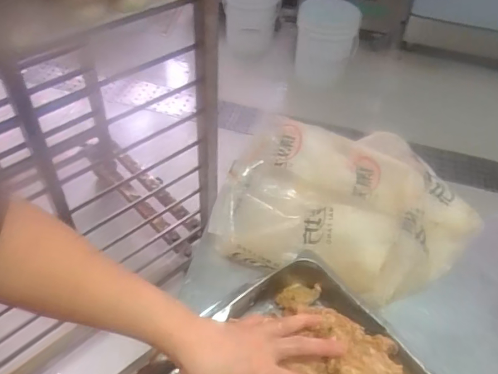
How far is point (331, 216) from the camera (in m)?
0.620
